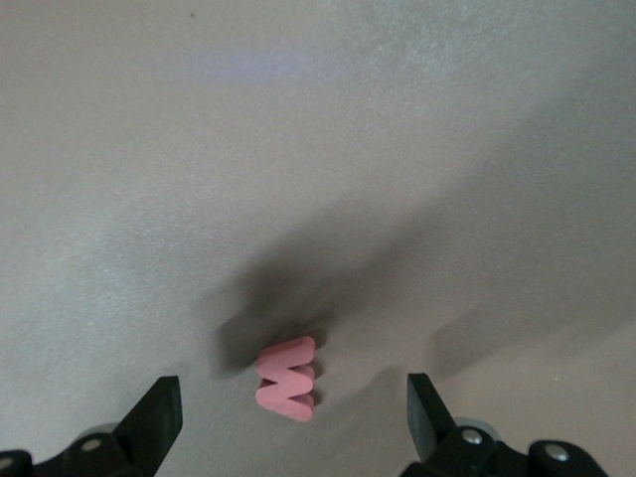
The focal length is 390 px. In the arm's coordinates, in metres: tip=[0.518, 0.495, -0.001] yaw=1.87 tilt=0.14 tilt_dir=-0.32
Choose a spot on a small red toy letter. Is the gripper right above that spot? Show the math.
Small red toy letter: at (285, 372)
Where the gripper would land: (294, 380)
Gap right in the image ≈ -0.003 m
Gap up in the image ≈ 0.008 m
Image right, in the arm's axes = (cos(yaw), sin(yaw)) = (cos(1.87), sin(1.87)) = (-0.295, 0.956)
Image up, in the arm's axes = (-sin(yaw), cos(yaw)) = (-0.956, -0.295)
Move = gap right · image right + gap up · image up = -0.003 · (-0.295, 0.956) + 0.008 · (-0.956, -0.295) = (-0.007, -0.005) m
New position = tip + move = (0.518, 0.495) + (-0.007, -0.005) = (0.511, 0.490) m
Length of the move = √((-0.007)² + (-0.005)²) = 0.009 m
Lined up (within 0.02 m)? 0.009 < 0.02, so yes
